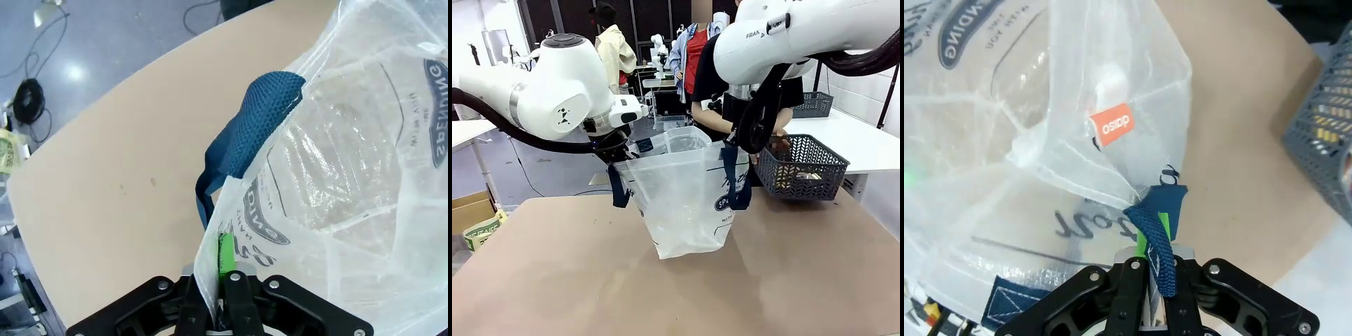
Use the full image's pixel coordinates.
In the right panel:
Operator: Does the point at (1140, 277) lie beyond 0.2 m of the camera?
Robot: nope
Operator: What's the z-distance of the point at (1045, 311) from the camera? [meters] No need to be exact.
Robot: around 0.08 m
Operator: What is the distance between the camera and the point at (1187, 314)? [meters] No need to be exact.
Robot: around 0.07 m
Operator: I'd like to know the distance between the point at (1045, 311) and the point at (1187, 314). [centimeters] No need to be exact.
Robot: around 5 cm
